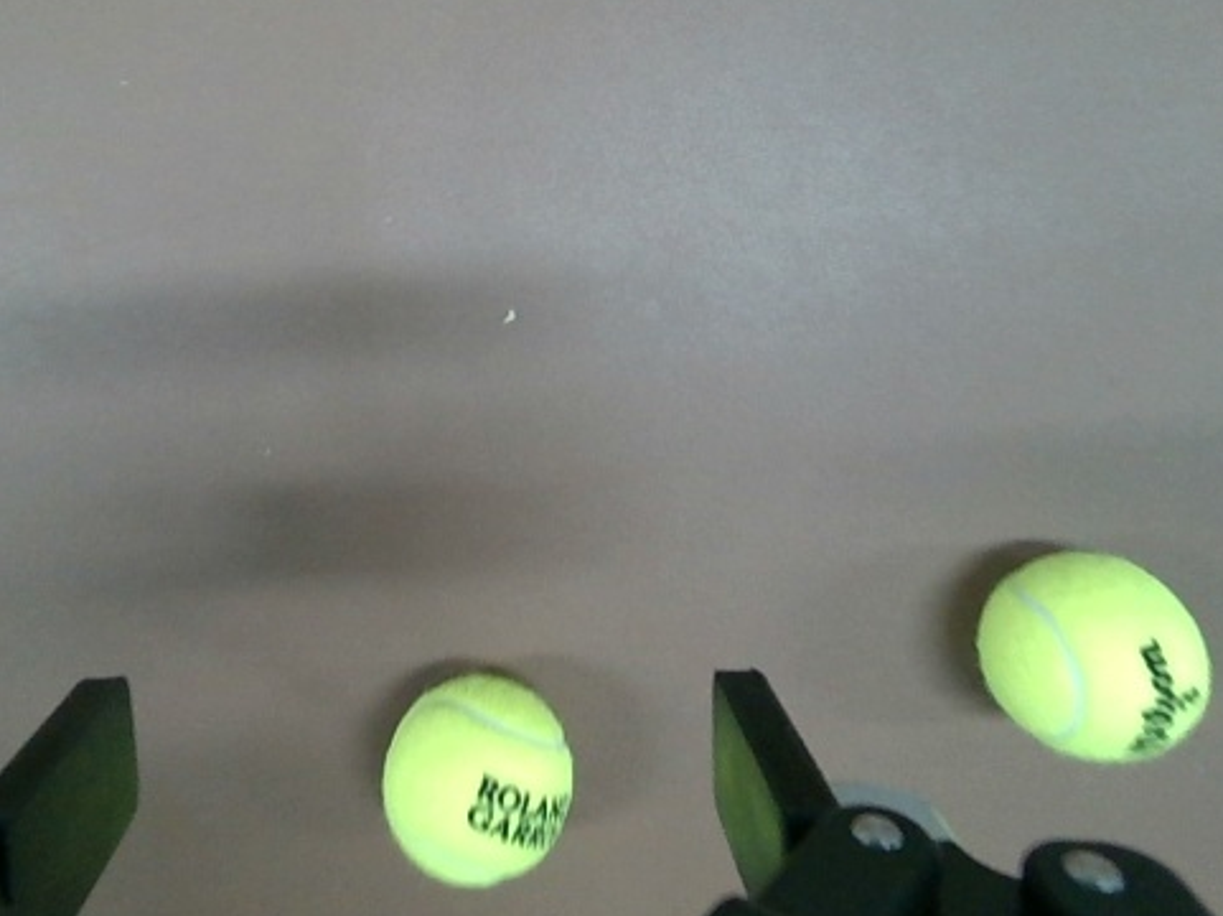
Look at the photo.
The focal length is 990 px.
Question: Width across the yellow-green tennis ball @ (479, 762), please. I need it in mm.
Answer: 64 mm

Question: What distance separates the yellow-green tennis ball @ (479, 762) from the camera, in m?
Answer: 0.326 m

